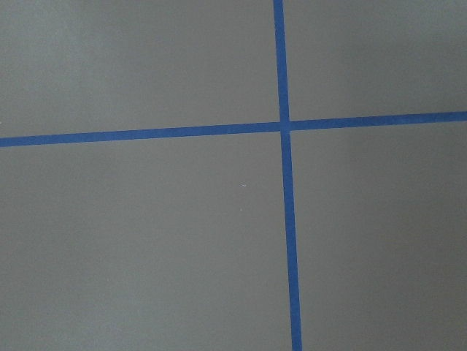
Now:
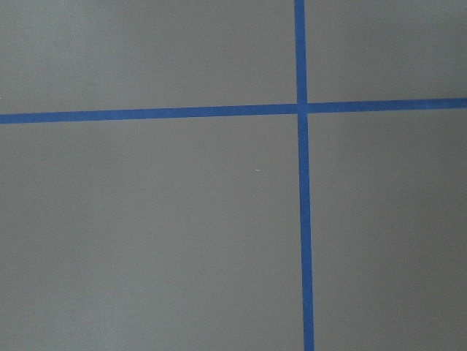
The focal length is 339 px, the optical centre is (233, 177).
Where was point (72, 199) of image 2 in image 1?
[69, 217]
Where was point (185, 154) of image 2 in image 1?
[176, 172]
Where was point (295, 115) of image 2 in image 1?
[279, 132]
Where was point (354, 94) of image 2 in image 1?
[333, 112]
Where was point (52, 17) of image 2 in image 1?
[49, 46]
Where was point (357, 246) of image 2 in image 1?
[340, 255]
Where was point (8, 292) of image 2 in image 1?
[9, 308]
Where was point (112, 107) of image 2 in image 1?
[105, 129]
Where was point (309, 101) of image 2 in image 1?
[291, 119]
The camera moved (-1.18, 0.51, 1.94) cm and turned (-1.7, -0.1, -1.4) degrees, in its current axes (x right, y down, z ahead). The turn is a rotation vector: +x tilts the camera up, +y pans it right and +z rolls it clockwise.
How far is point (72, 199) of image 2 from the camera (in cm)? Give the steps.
In image 1: (69, 217)
Lens distortion: small
With the camera's turn undone = (69, 217) rotated by (1.7, 0.1, 1.4) degrees = (69, 203)
Parallax in y = 203 - 199 = 4 px, too small to triangulate
Estimated depth ≈ 35.0 cm
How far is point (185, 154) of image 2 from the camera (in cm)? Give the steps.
In image 1: (176, 172)
Lens distortion: small
With the camera's turn undone = (176, 172) rotated by (1.7, 0.1, 1.4) degrees = (177, 161)
Parallax in x = 177 - 185 = -8 px, too small to triangulate
Estimated depth ≈ 34.2 cm
